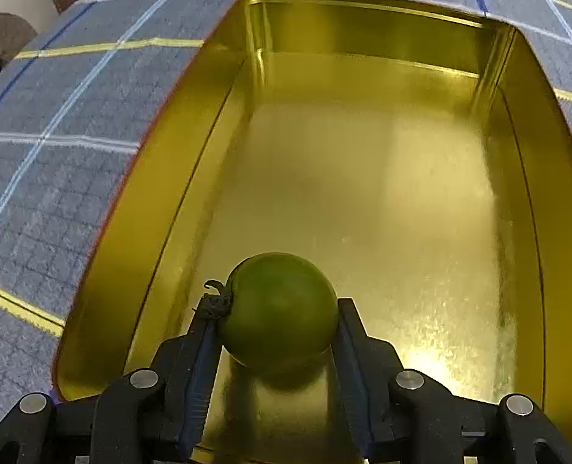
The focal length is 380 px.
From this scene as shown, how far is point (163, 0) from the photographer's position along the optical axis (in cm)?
30.4

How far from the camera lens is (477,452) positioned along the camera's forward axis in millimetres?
65

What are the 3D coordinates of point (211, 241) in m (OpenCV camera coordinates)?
(-0.033, 0.005, 0.167)

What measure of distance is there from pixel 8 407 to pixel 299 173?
0.187 m

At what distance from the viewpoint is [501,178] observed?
17.6cm

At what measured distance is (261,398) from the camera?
13.2 centimetres

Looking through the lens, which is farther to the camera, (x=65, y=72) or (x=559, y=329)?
(x=65, y=72)

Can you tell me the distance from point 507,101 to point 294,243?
158 mm

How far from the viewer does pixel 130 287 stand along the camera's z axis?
0.132m

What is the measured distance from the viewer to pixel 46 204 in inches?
7.32

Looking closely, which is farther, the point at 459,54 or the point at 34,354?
the point at 459,54

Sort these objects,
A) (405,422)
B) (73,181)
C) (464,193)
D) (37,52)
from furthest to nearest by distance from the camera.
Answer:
(37,52) → (73,181) → (464,193) → (405,422)

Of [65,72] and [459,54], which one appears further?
[65,72]

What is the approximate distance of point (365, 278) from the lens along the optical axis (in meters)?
0.155

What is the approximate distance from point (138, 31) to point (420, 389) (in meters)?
0.329

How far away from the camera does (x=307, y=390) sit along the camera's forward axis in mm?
133

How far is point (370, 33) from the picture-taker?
0.197 m

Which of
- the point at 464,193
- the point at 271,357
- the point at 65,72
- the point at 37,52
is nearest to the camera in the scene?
the point at 271,357

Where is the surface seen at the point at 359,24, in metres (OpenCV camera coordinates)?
(0.044, -0.120, 0.192)

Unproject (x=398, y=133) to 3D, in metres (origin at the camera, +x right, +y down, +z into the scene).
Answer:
(0.062, -0.053, 0.193)

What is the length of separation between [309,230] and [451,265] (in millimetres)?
66

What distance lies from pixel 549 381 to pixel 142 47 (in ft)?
1.112

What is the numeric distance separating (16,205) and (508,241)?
0.899 ft
